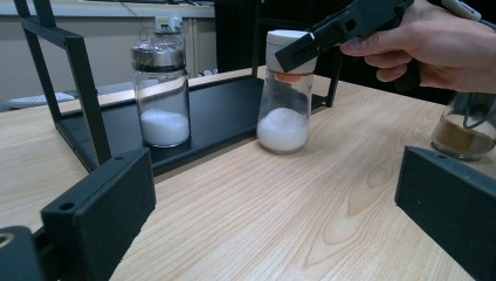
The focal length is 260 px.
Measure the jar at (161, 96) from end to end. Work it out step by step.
Physical span ≈ 13.8 cm
Edge pixels: (156, 40), (166, 147)
Apparent span = √((166 - 156)² + (147 - 40)²) = 107 px
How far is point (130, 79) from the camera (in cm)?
172.1
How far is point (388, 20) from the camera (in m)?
0.252
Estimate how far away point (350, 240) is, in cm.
23.4
